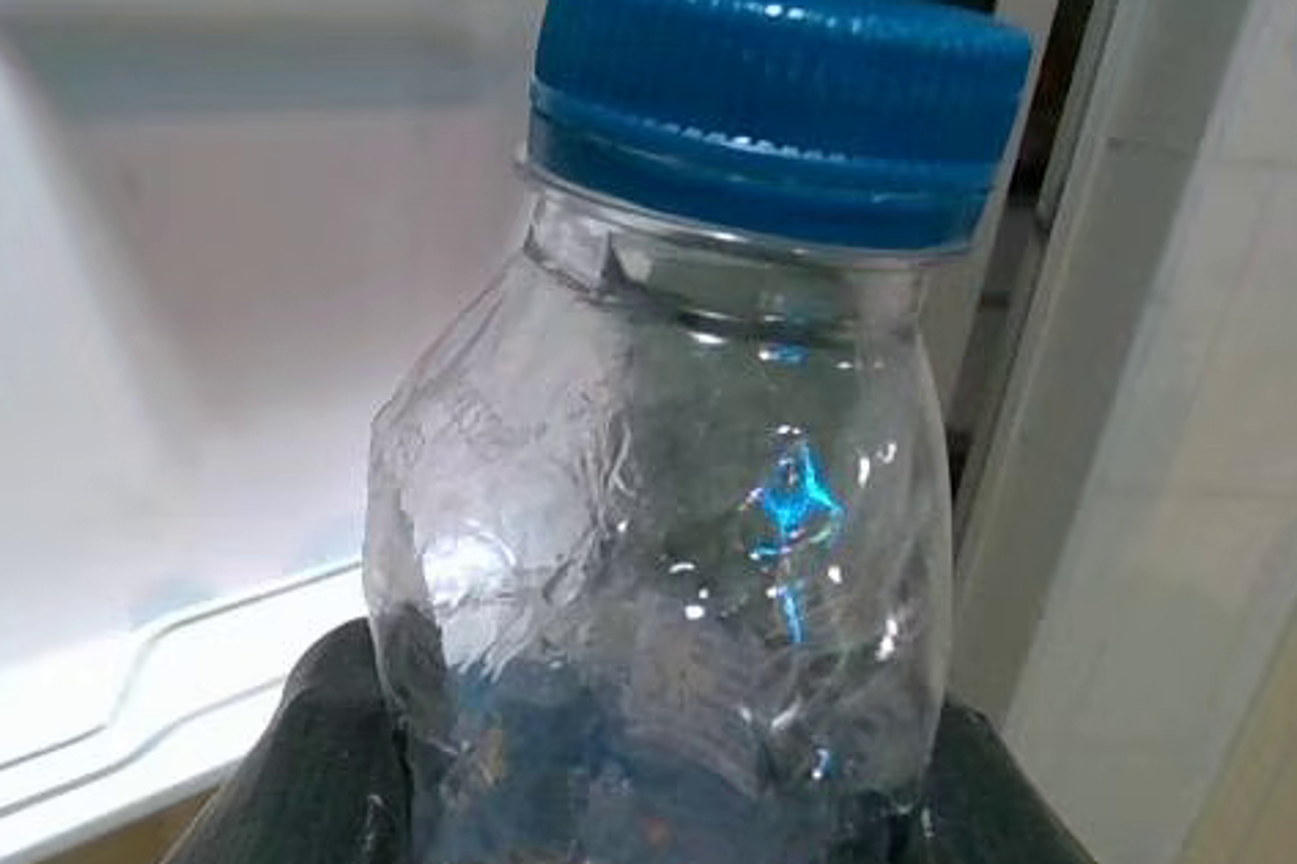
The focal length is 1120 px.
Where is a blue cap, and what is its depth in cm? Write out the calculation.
Position in the image: (780, 69)
Edge pixels: (536, 61), (1005, 149)
Size in pixels = √((1005 - 536)² + (149 - 61)²) = 477 px
True size ≈ 2.7 cm
Depth = focal length · true size / size in pixels = 1120 · 2.7 / 477 = 6.3 cm
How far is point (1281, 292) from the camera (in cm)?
83.6
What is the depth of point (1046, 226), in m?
0.90
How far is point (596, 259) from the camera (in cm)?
6.9
